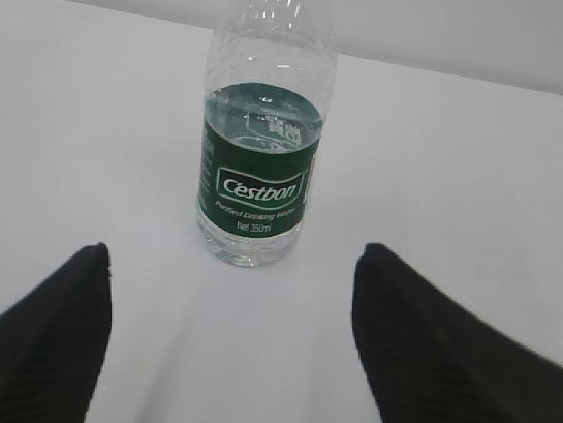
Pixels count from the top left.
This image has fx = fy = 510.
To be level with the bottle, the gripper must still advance 11 centimetres.
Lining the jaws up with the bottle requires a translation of 2 centimetres to the right and 2 centimetres up.
